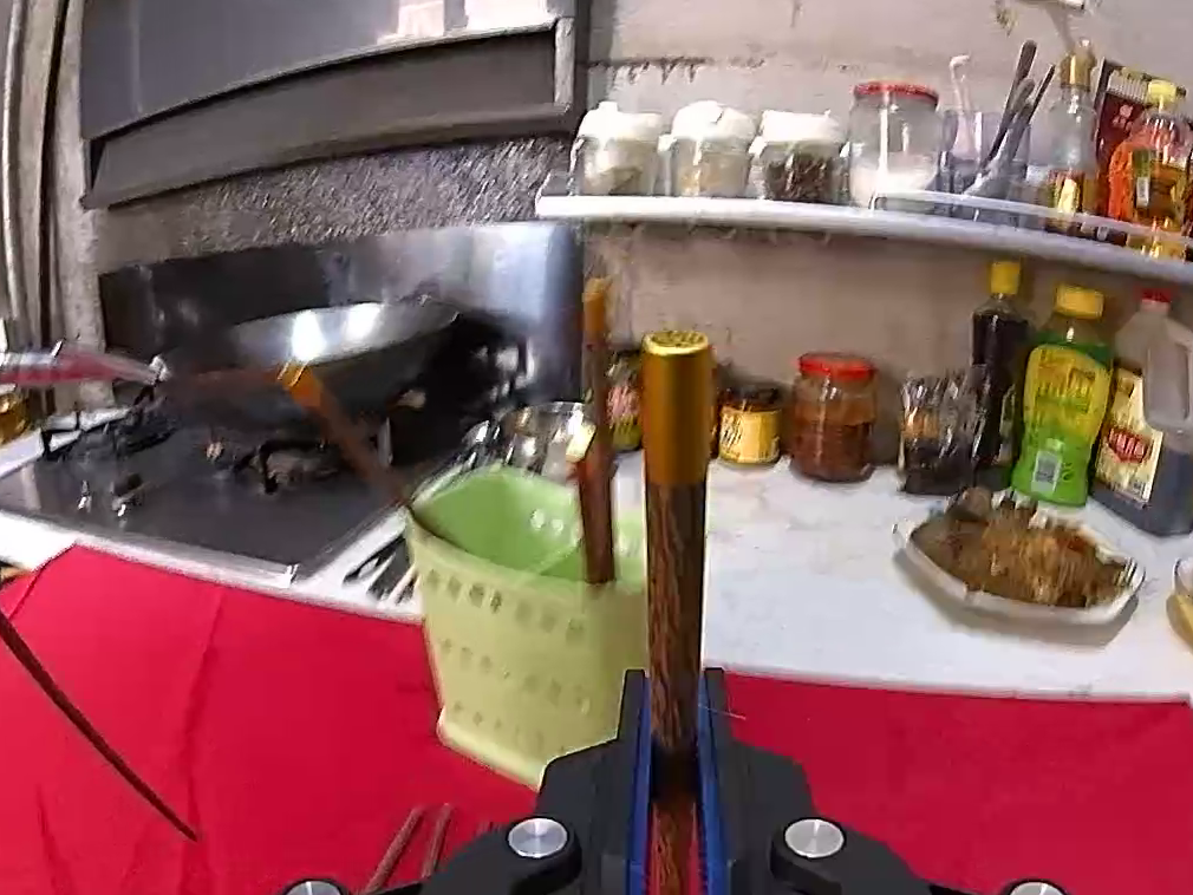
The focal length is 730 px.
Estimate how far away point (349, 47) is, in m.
0.697
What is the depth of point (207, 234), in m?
0.891
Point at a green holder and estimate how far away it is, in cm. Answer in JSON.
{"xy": [520, 629], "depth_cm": 32.6}
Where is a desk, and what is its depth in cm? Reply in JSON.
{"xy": [851, 582], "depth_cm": 58.1}
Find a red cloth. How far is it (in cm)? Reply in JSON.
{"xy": [189, 712], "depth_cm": 38.3}
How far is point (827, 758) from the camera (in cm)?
38.5
